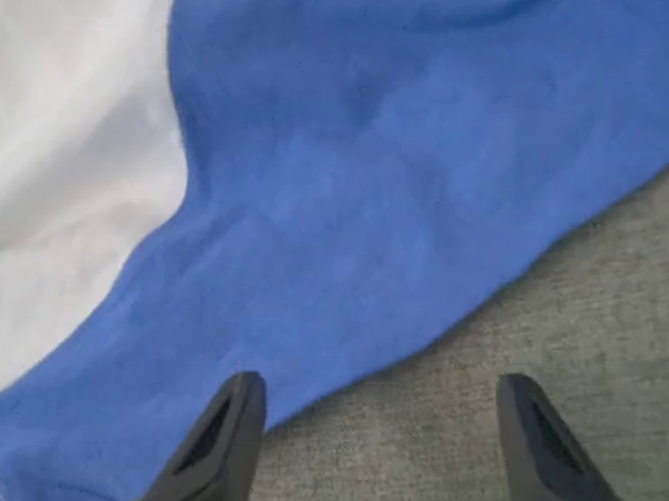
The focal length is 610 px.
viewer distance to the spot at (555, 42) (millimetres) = 132
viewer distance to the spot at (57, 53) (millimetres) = 174
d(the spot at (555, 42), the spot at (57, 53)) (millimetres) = 129
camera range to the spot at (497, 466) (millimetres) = 107
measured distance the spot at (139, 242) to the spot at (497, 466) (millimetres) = 110
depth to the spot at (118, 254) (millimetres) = 169
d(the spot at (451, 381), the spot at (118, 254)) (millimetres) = 99
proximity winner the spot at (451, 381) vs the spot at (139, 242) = spot at (451, 381)
